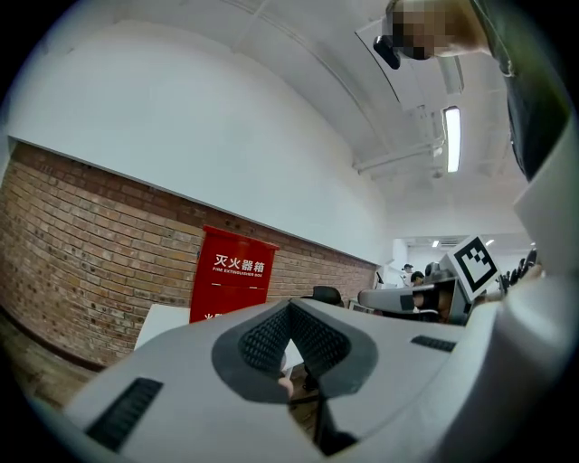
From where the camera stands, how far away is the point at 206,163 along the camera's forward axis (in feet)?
2.346

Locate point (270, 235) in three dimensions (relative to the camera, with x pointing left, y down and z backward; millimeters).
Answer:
(162, 36, -1143)

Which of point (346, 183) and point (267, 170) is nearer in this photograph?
point (267, 170)

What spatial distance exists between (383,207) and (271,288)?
10.876ft

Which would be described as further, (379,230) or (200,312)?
(379,230)

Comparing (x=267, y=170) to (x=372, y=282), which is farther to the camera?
(x=372, y=282)

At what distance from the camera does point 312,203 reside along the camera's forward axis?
51.36 inches

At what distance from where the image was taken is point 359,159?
218.5cm

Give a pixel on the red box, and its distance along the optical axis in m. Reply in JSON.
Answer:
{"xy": [228, 275], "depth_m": 0.517}

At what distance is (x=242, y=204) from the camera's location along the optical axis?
0.865m

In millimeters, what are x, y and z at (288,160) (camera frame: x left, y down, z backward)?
(17, -626, -1123)

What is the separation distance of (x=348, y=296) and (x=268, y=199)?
6.634 ft

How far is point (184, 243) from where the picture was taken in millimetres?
733

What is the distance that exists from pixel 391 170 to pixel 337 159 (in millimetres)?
1512

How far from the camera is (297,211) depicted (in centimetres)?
117.4

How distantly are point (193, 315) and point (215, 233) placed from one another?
0.335 m

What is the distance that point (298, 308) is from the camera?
0.301 feet

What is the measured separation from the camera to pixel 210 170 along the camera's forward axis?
73.2 cm
